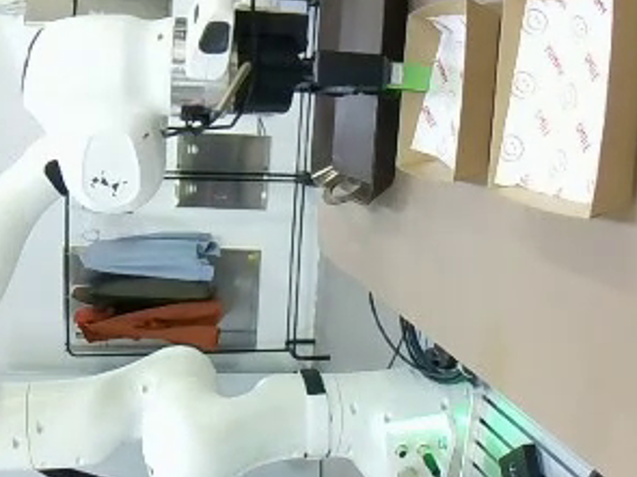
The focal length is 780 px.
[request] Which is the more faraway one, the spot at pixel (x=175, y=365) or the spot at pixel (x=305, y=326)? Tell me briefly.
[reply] The spot at pixel (x=305, y=326) is more distant.
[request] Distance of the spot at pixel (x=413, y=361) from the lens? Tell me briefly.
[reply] It's about 1005 mm away.
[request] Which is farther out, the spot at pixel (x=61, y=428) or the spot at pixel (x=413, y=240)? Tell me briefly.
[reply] The spot at pixel (x=61, y=428) is more distant.
